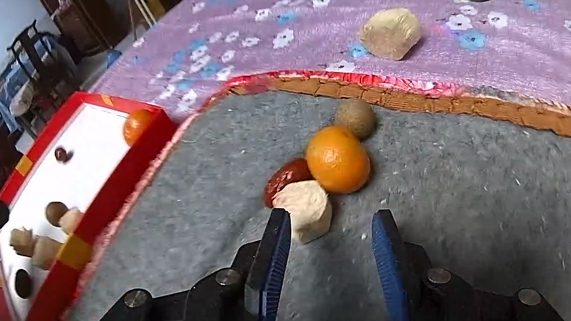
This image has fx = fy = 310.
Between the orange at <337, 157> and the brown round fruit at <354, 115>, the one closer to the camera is the orange.
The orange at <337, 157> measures 1.1 in across.
